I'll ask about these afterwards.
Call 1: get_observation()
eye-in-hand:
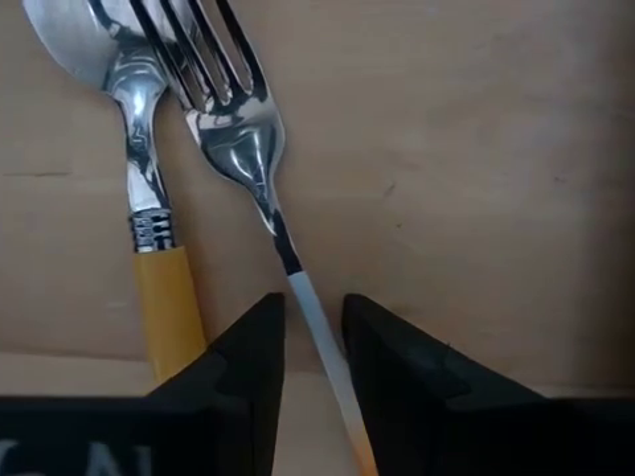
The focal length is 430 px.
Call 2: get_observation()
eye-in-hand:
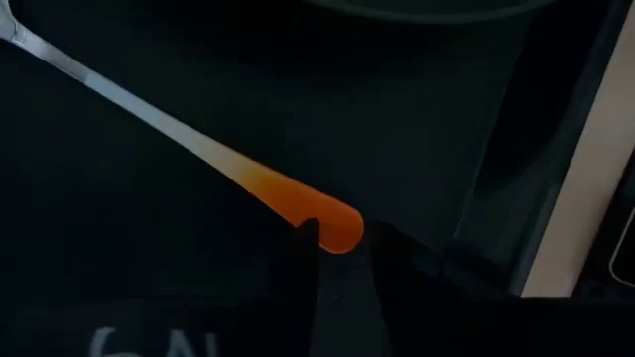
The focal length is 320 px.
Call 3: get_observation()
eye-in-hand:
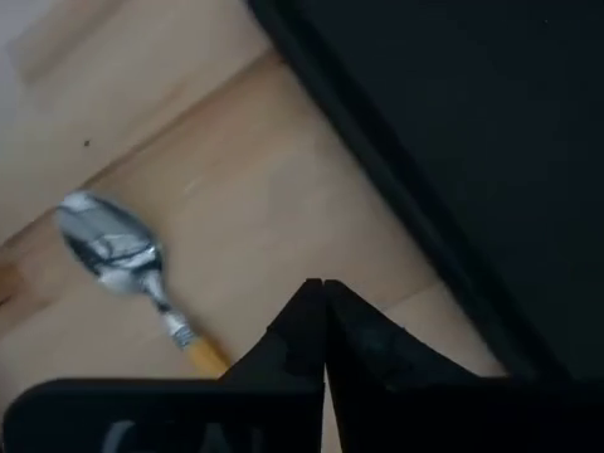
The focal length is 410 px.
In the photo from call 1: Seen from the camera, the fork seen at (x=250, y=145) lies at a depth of 9.5 cm.
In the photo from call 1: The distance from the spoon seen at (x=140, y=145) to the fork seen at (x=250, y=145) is 2.5 cm.
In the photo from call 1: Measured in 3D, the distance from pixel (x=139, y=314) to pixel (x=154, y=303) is 1.2 cm.
